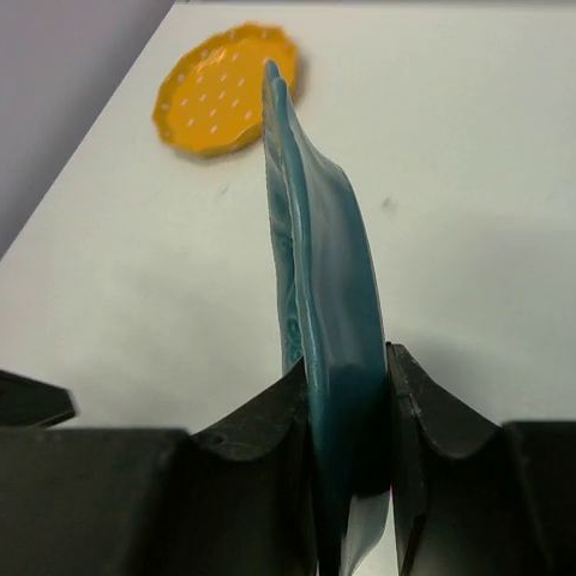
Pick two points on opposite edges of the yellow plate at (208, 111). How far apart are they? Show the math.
Actual span ~ 19.0 cm
Edge pixels: (177, 148), (276, 28)
Span in pixels = sqrt((276 - 177)**2 + (148 - 28)**2) = 156 px
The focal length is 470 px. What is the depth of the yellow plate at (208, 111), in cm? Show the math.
Depth = focal length * actual span / span in pixels = 470 * 19.0 / 156 = 57.2 cm
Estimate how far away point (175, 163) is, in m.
0.56
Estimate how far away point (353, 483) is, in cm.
11.0
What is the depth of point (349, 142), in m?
0.48
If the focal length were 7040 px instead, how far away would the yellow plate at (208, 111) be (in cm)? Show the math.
Depth = focal length * actual span / span in pixels = 7040 * 19.0 / 156 = 857.4 cm
